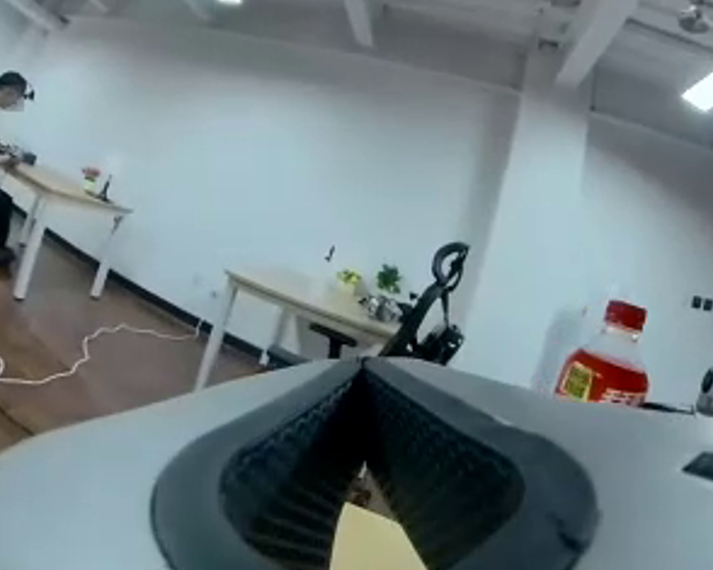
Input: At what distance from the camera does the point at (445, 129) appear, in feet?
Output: 8.3
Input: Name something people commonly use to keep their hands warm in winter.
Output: Gloves
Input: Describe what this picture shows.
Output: A tilted view over a pale tabletop shows dark gripper fingers in front, a drink with a red cap to the right, and wooden-topped tables, plants and a person in a white-walled room behind.
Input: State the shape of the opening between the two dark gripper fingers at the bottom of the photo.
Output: Roughly triangular
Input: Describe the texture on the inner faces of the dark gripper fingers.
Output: Ridged
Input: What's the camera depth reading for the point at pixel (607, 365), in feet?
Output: 0.8
